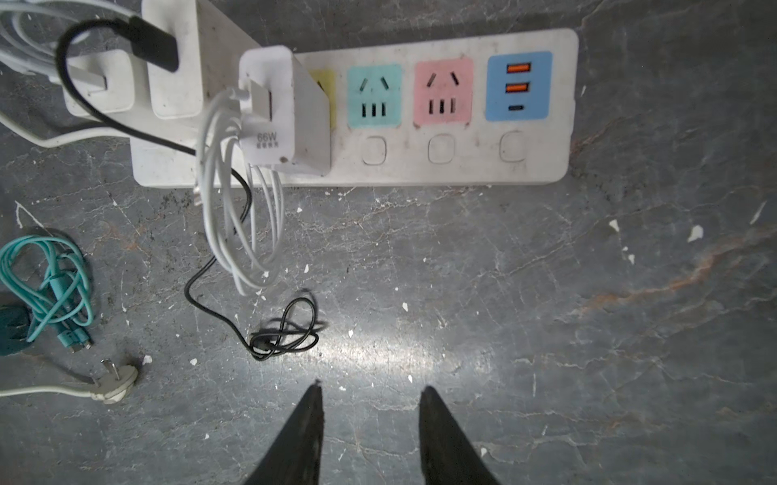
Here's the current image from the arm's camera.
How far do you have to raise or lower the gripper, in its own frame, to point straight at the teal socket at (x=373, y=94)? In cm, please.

Up 8.9 centimeters

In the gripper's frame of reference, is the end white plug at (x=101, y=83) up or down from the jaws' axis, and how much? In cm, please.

Up 9.4 centimeters

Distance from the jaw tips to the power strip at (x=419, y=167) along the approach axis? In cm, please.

~11.0 centimeters

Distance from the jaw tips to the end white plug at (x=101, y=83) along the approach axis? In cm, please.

~8.4 centimeters

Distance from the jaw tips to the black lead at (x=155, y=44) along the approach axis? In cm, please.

~7.8 centimeters

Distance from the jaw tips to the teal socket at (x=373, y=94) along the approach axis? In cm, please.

~12.8 centimeters

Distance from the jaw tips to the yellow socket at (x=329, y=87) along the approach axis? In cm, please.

~13.3 centimeters

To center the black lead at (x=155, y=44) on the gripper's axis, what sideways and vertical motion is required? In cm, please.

Left 9.6 centimeters, up 10.7 centimeters

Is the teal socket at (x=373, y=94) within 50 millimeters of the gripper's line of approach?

No

